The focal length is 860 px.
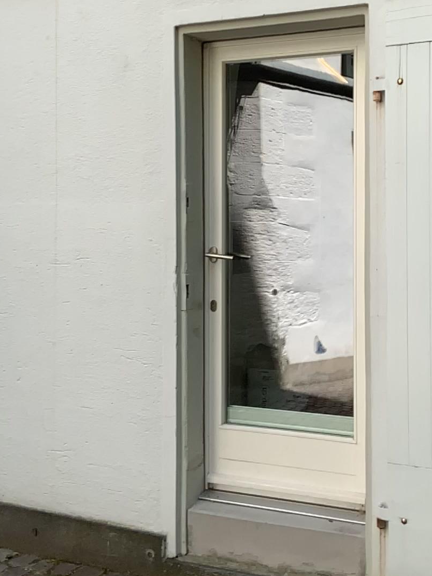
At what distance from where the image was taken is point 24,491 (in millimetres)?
3738

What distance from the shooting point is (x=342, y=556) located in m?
3.15

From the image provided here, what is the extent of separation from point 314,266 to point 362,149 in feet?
4.86

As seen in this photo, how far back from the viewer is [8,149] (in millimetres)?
3691

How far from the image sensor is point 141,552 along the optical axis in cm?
349

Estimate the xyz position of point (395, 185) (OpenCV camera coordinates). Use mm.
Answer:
(605, -344, 2856)

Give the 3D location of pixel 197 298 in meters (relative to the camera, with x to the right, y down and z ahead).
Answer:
(-0.07, 0.04, 3.35)

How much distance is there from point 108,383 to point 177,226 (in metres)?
0.70

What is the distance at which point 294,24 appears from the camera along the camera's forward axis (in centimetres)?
308

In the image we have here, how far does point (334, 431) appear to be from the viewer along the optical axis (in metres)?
3.42

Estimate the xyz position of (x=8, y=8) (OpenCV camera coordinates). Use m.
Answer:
(-0.90, -1.20, 3.67)

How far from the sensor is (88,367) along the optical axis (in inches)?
140

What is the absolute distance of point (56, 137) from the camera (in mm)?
3572

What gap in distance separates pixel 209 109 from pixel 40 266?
0.97 metres

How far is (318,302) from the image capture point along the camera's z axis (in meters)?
4.53
